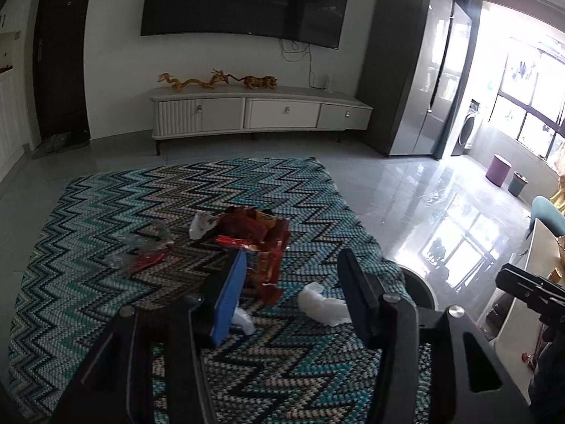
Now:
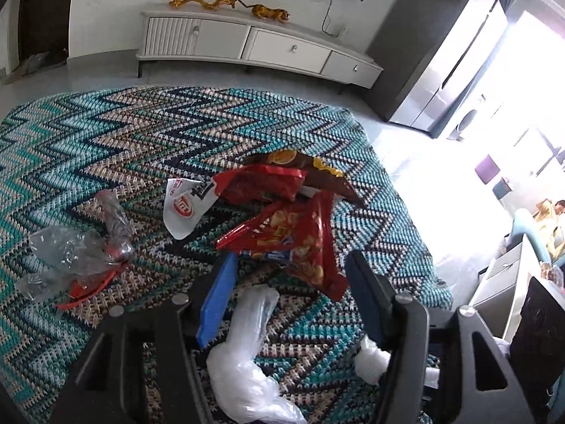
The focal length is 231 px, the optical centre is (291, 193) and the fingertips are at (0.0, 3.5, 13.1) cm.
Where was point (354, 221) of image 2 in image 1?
[314, 245]
